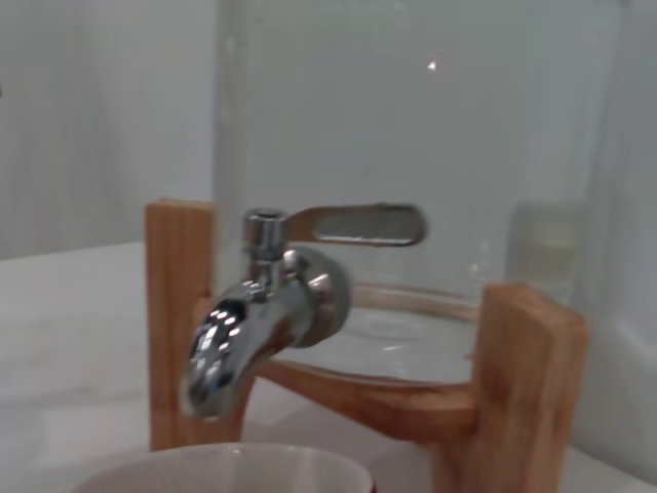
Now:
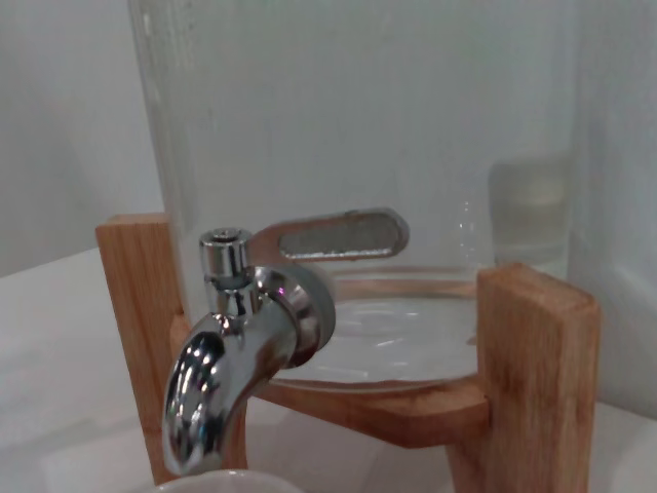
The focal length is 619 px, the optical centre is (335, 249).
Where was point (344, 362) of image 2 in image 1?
[350, 354]
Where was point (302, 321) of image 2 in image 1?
[319, 307]
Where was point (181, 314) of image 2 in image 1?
[206, 296]
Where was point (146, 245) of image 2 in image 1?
[186, 229]
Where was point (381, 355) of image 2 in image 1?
[384, 354]
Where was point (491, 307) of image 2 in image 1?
[490, 318]
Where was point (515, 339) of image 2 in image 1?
[508, 349]
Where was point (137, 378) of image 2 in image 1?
[154, 351]
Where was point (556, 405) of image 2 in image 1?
[537, 412]
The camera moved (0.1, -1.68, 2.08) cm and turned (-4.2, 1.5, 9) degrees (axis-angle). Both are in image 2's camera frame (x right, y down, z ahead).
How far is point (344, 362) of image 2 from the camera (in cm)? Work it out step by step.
In image 1: (350, 354)
Lens distortion: small
With the camera's turn undone = (350, 354) rotated by (4.2, -1.5, -9) degrees = (346, 306)
Disparity in y = 306 - 362 = -56 px
Pixels from centre = 306 - 249 = 57 px
Depth = (focal length * move down - pixels from centre * move ahead) / disparity = (619 * (-1.68) - 57 * 2.08) / (-56) = (-1039.92 - 118.56) / (-56) = -1158.48 / (-56) = 20.7 cm
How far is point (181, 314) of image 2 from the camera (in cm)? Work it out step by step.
In image 1: (206, 296)
Lens distortion: small
With the camera's turn undone = (206, 296) rotated by (4.2, -1.5, -9) degrees = (195, 272)
Disparity in y = 272 - 314 = -42 px
Pixels from centre = 272 - 249 = 23 px
Depth = (focal length * move down - pixels from centre * move ahead) / disparity = (619 * (-1.68) - 23 * 2.08) / (-42) = (-1039.92 - 47.84) / (-42) = -1087.76 / (-42) = 25.9 cm
